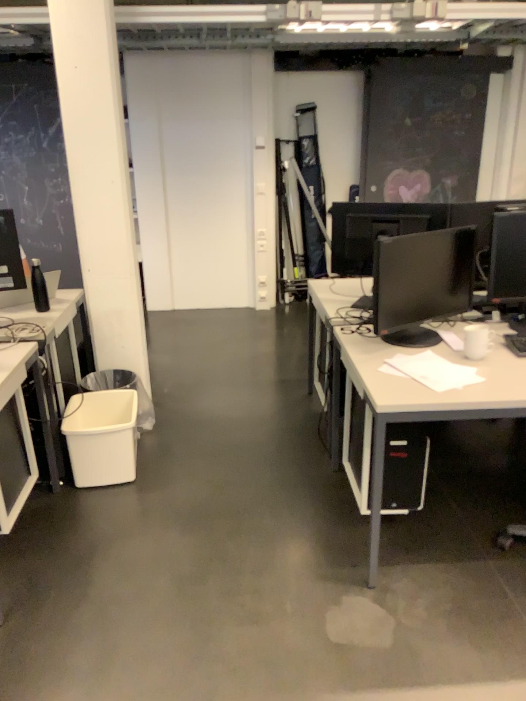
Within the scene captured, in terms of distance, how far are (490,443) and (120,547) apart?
6.04ft

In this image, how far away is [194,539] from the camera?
2.34m

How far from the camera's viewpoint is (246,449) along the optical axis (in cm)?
301

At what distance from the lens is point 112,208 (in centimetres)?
302

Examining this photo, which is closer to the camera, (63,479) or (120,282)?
(63,479)

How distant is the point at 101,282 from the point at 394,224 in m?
1.57

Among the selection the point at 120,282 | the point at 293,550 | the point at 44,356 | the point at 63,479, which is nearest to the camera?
the point at 293,550

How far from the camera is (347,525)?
7.87 ft

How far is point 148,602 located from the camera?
2.02 metres

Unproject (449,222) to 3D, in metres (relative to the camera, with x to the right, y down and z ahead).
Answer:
(0.85, -0.55, 2.63)

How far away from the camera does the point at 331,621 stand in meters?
1.93

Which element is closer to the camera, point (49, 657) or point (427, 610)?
point (49, 657)

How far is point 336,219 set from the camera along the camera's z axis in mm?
2908

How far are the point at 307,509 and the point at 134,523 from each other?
29.0 inches

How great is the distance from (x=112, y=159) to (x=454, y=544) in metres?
2.40

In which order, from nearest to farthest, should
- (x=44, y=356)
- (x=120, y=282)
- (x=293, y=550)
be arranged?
(x=293, y=550)
(x=44, y=356)
(x=120, y=282)

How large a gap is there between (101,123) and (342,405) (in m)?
1.82

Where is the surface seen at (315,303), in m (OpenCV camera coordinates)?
(0.29, -0.21, 3.20)

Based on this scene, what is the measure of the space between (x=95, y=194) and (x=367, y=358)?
5.59 ft

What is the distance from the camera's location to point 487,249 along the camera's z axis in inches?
106

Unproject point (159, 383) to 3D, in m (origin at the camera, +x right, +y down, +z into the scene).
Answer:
(-0.68, 0.27, 3.83)

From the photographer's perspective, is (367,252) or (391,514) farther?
(367,252)

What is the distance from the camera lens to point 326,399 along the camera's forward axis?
2.93 m
